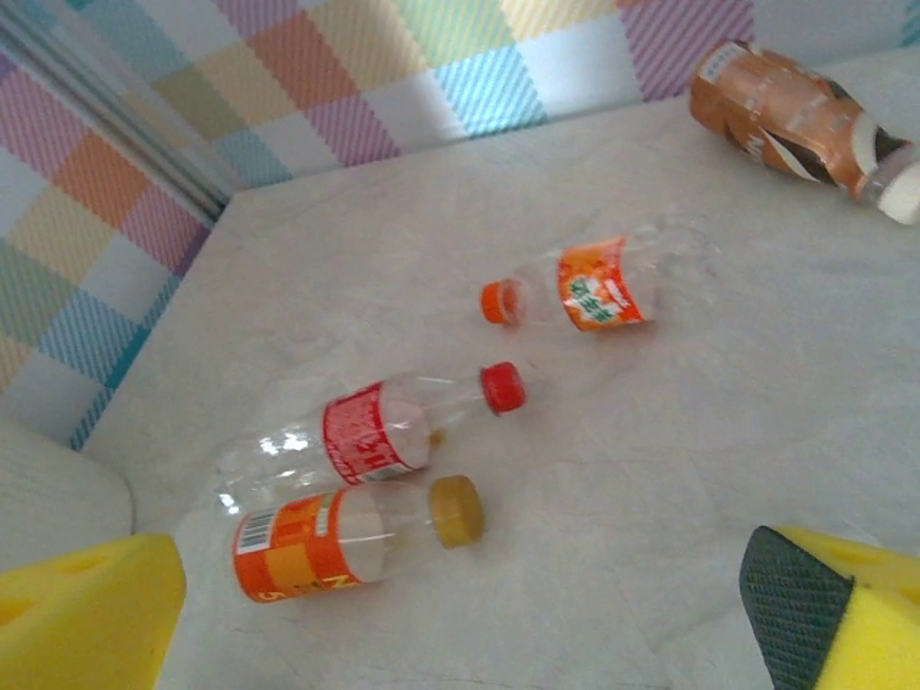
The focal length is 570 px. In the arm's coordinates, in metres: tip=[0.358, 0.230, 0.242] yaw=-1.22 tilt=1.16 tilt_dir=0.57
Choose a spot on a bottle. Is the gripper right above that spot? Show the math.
Bottle: pixel (778, 111)
Going straight down, the gripper lands: below the image
Gap right in the image ≈ 0.134 m
Gap up in the image ≈ 0.288 m
Image right, in the arm's axes = (cos(yaw), sin(yaw)) = (cos(-1.22), sin(-1.22)) = (0.344, -0.939)
Image up, in the arm's axes = (-sin(yaw), cos(yaw)) = (0.939, 0.344)
Move = gap right × image right + gap up × image up = 0.134 × (0.344, -0.939) + 0.288 × (0.939, 0.344) = (0.317, -0.027) m
Target = tip + move = (0.358, 0.230) + (0.317, -0.027) = (0.675, 0.203) m
Distance to move = √(0.317² + (-0.027)²) = 0.318 m
Lined up (within 0.02 m)? 0.318 ≥ 0.02, so no
